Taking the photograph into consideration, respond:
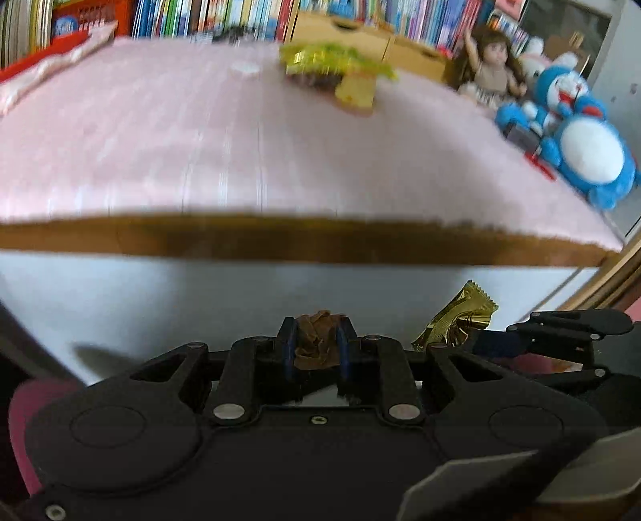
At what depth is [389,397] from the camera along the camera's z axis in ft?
0.207

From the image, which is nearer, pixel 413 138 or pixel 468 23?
pixel 413 138

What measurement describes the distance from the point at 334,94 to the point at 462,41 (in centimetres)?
59.7

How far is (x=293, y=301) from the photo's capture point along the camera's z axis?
319mm

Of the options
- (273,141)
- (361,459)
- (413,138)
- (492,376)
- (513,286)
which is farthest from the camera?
(513,286)

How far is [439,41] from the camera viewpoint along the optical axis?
63.1 centimetres

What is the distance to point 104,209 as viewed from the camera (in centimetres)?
14.1

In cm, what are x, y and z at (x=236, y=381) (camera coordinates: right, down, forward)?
(-2.1, 3.3, 6.9)

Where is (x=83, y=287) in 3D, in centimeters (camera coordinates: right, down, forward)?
(-25.7, 3.8, 25.3)

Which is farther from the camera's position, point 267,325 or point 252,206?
point 267,325

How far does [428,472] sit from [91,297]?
1.176 ft

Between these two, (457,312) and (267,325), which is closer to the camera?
(457,312)

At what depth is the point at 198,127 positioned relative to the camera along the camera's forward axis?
0.206 m

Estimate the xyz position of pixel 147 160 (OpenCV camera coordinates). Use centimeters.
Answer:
(-11.3, -6.1, 16.8)

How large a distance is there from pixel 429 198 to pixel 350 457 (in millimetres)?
201

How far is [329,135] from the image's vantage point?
24.2 cm

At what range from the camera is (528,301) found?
1.552 feet

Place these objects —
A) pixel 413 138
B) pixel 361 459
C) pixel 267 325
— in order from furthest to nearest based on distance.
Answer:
1. pixel 267 325
2. pixel 413 138
3. pixel 361 459

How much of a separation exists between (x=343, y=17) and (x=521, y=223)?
0.640m

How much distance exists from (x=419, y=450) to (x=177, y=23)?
0.801 metres

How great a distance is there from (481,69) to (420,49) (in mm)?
169

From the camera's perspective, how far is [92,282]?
24.9 cm

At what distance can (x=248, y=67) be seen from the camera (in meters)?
0.307
